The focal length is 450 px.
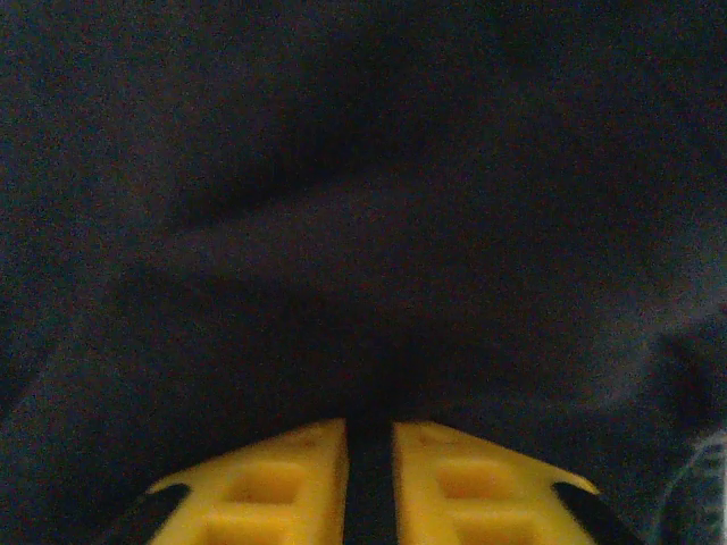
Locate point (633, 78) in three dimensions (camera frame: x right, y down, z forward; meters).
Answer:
(0.052, -0.037, 0.086)

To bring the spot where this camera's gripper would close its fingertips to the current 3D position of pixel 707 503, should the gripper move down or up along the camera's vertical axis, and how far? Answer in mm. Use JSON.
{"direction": "down", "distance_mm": 18}

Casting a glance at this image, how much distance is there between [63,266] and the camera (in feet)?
0.27

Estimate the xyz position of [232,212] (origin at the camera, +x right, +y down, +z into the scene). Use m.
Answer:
(-0.025, -0.010, 0.082)

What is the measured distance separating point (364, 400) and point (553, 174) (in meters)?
0.06

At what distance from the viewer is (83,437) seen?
0.08 metres

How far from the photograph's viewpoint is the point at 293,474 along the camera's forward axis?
0.229ft

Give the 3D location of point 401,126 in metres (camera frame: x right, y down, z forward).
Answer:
(0.006, -0.027, 0.085)

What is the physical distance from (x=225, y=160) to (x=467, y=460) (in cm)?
6.6

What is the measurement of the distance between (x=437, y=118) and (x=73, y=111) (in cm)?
6.8

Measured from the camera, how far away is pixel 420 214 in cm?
8.4

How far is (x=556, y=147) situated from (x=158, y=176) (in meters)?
0.08

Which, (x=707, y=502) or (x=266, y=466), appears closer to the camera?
(x=266, y=466)

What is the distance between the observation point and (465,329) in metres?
0.09

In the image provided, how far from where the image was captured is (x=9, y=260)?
0.08 m

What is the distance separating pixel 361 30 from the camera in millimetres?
79

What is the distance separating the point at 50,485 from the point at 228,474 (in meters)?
0.04

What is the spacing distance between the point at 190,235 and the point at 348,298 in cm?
3.1

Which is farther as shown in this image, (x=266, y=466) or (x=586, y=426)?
(x=586, y=426)

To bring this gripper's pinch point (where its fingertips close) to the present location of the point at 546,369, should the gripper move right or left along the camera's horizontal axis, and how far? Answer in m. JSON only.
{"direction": "right", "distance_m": 0.037}

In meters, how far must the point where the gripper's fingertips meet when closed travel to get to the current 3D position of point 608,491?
0.06

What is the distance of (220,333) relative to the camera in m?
0.08

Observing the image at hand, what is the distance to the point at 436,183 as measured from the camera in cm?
8.5

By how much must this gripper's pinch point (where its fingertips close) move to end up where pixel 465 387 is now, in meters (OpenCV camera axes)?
(0.020, -0.010, 0.001)
